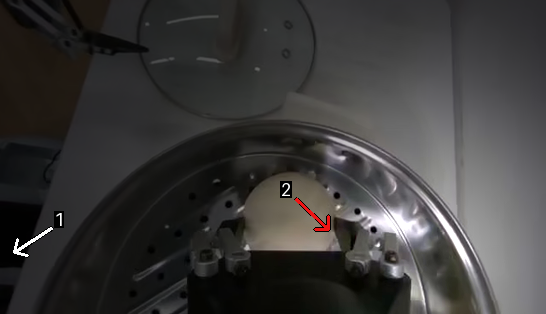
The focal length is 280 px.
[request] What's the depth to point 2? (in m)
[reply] ~0.236 meters
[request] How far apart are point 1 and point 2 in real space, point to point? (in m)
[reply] ~0.854 meters
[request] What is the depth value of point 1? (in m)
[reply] ~0.695 meters
